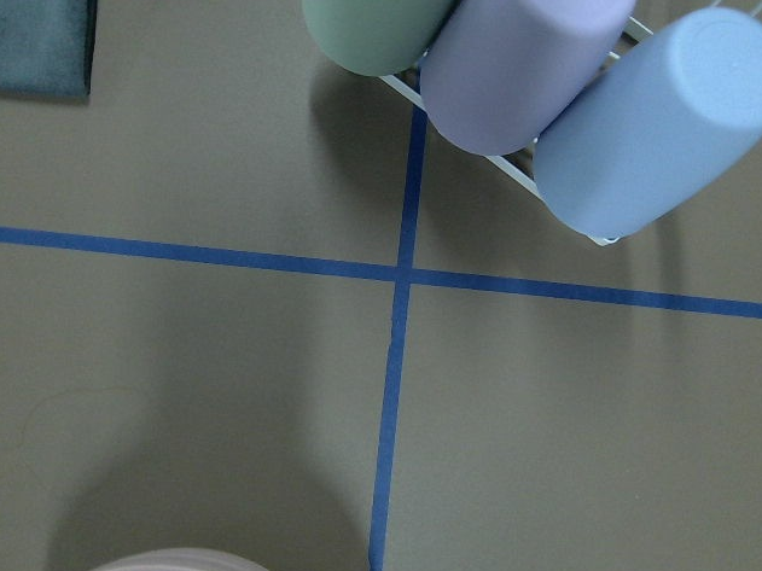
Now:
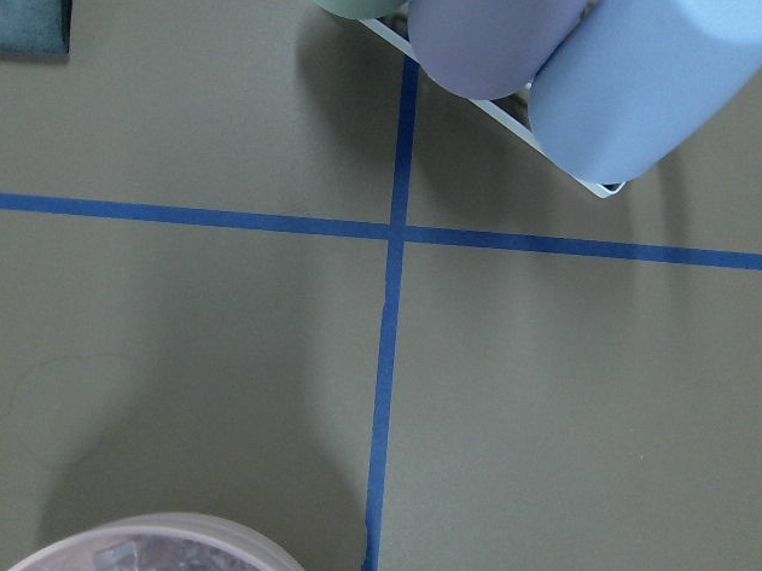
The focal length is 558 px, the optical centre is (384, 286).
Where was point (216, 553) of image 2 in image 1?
out of view
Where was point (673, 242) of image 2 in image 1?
[669, 289]
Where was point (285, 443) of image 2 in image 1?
[291, 479]
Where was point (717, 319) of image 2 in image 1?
[711, 364]
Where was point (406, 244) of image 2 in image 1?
[412, 286]
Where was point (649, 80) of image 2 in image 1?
[649, 152]
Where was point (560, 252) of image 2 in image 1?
[561, 297]
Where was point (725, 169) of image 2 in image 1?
[719, 220]
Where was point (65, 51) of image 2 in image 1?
[86, 93]
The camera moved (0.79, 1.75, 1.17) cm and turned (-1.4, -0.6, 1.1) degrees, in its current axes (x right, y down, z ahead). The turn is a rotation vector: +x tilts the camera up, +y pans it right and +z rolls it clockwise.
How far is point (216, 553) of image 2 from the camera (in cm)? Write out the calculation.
Match in image 1: out of view, so can't triangulate
Depth: about 31.1 cm
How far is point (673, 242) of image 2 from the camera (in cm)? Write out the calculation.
Match in image 1: (669, 289)
Lens distortion: small
Without the rotation = (669, 289) rotated by (1.4, 0.6, -1.1) degrees = (676, 270)
Parallax in y = 270 - 242 = 28 px
Pixels from centre = 270 - 286 = -16 px
Depth = (focal length * move down - pixels from centre * move ahead) / parallax = (558 * 1.75 - (-16) * 1.17) / 28 = (976.5 - (-18.72)) / 28 = 995.22 / 28 = 35.5 cm
